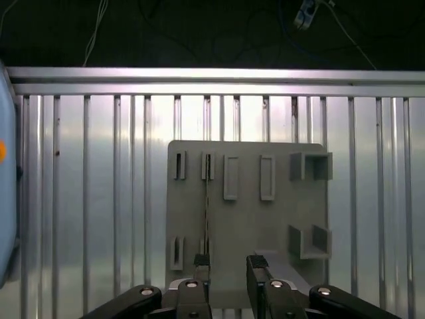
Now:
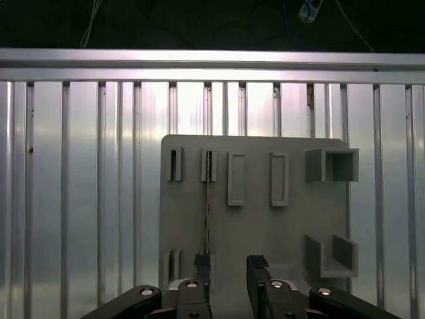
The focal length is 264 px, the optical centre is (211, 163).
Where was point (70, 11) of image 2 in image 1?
[76, 18]
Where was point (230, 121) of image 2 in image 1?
[226, 128]
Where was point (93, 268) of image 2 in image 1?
[110, 253]
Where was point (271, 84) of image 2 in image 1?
[261, 96]
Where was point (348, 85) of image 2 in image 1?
[327, 97]
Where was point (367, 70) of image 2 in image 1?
[344, 85]
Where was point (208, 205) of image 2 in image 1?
[208, 200]
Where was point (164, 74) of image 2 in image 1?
[170, 88]
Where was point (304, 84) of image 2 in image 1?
[289, 97]
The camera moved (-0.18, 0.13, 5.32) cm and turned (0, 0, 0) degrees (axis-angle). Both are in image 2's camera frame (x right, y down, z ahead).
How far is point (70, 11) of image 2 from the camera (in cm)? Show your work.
Same point in image 1: (76, 18)
Lens distortion: small
With the camera's turn undone = (76, 18) rotated by (0, 0, 0) degrees = (76, 18)
Shift in y = 18 - 11 = 7 px, too small to triangulate
Estimated depth ≈ 111.0 cm
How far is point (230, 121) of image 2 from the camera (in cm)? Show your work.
Same point in image 1: (226, 128)
Lens distortion: small
With the camera's turn undone = (226, 128) rotated by (0, 0, 0) degrees = (226, 128)
Shift in y = 128 - 121 = 7 px, too small to triangulate
Estimated depth ≈ 29.9 cm
